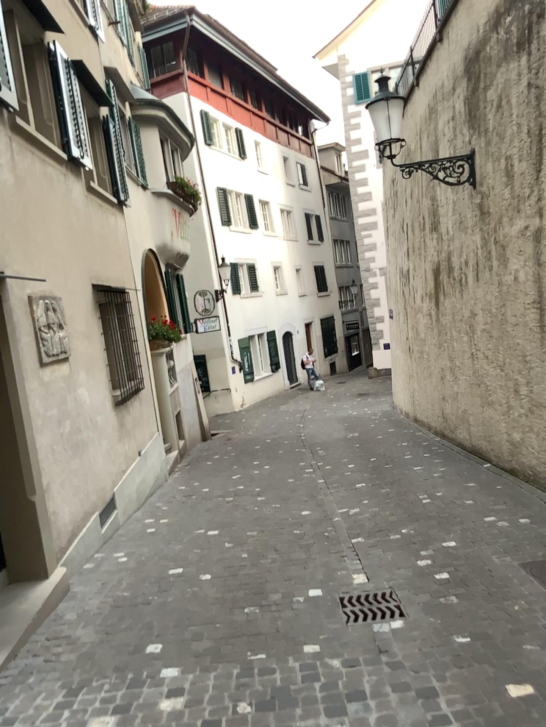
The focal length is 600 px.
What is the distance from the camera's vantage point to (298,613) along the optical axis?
3.81 m

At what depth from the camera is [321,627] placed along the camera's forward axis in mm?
3572

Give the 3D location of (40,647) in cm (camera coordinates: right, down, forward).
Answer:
(-145, 177, 374)

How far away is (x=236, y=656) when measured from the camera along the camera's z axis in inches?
131

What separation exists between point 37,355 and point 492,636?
3844 mm

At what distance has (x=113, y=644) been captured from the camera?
144 inches

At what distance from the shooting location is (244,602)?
408cm

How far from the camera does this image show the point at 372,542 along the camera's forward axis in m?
4.94

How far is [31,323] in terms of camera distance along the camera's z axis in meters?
4.86

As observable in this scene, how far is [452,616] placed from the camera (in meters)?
3.47

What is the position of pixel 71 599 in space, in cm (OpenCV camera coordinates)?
(-151, 178, 451)

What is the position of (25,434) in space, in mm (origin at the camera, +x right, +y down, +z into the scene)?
(-1868, 550, 4547)

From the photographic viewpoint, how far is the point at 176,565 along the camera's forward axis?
16.3 feet

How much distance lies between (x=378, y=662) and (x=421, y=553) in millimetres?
1561
